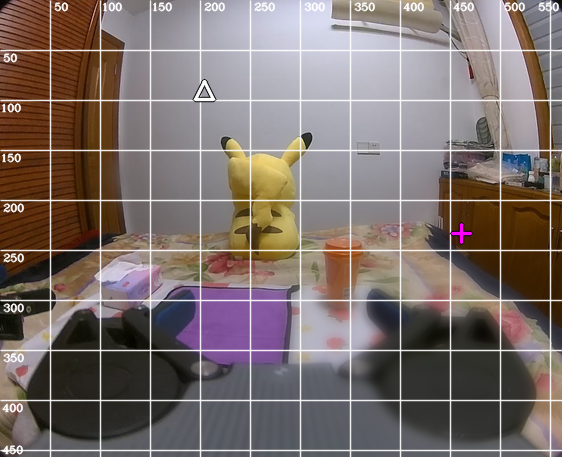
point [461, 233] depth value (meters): 1.5
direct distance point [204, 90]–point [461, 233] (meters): 2.2
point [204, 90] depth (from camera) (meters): 1.7
